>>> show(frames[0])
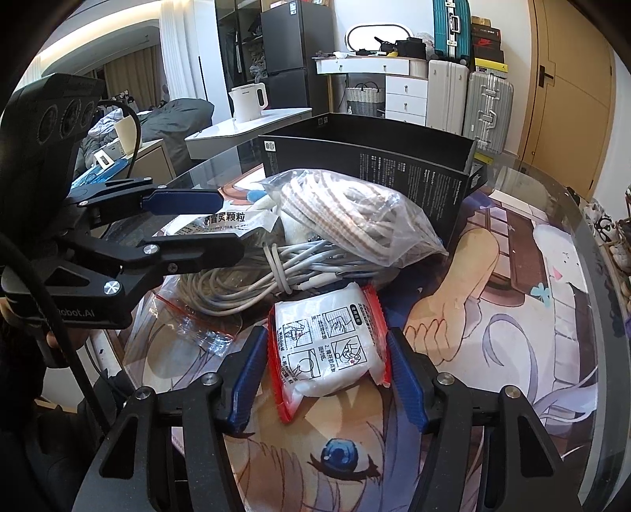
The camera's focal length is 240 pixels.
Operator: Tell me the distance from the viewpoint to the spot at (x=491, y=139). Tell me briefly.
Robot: I'd say 124.2 centimetres.
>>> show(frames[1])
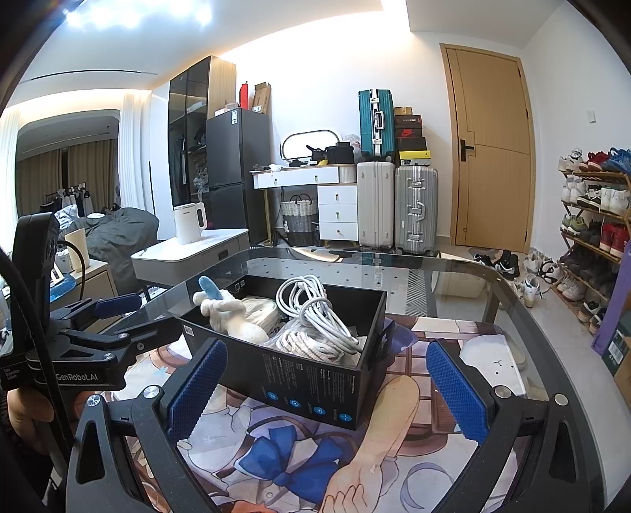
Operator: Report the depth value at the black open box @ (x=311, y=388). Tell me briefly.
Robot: About 15.9 centimetres from the camera.
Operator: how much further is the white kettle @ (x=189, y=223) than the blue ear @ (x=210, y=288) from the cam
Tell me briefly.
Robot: The gap is 96.6 centimetres.
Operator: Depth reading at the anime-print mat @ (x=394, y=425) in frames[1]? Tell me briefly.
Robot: I'd say 16.6 centimetres.
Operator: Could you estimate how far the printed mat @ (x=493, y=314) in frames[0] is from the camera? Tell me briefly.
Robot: Maybe 13.3 centimetres.
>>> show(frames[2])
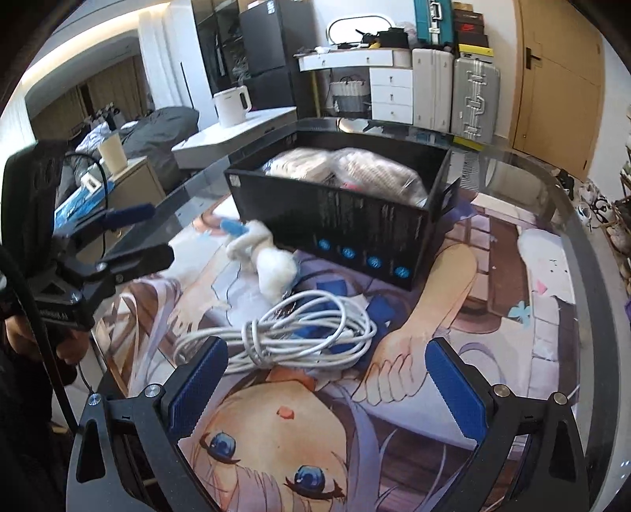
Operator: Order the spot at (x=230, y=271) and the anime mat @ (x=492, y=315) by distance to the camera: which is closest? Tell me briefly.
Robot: The anime mat @ (x=492, y=315) is in front.
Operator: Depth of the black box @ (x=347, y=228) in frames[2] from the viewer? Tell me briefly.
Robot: Approximately 16.2 centimetres.
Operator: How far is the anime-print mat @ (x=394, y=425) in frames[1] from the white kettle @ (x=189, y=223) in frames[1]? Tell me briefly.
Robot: Straight line: 137.6 centimetres.
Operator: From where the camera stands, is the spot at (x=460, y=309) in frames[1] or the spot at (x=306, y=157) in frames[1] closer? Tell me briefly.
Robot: The spot at (x=460, y=309) in frames[1] is in front.
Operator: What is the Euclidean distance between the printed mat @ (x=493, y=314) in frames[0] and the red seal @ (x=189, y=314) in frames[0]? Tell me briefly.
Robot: They're about 20.6 centimetres apart.
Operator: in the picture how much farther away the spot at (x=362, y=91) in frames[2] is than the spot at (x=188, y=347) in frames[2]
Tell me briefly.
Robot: About 141.3 centimetres.
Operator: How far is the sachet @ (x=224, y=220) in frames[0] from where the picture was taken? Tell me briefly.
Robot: Approximately 14.7 centimetres.
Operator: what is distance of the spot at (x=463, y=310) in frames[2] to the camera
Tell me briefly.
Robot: 15.8 centimetres, roughly.
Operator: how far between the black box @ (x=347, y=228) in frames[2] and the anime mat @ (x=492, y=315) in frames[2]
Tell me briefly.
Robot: ~12.8 centimetres
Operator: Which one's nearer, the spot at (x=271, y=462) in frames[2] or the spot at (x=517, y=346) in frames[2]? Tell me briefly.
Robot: Looks like the spot at (x=271, y=462) in frames[2].
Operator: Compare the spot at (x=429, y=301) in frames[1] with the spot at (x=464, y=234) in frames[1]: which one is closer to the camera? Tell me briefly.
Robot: The spot at (x=429, y=301) in frames[1] is the nearer one.
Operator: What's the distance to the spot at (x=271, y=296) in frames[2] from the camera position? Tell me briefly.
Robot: That's 16.8 centimetres.
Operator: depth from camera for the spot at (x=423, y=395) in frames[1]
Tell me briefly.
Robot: Close to 19.4 centimetres.
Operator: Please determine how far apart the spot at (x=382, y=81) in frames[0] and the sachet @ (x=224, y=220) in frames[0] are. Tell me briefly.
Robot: Roughly 217.6 centimetres in a straight line.
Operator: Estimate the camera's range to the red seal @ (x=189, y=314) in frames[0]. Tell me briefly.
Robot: 14.5 centimetres from the camera.
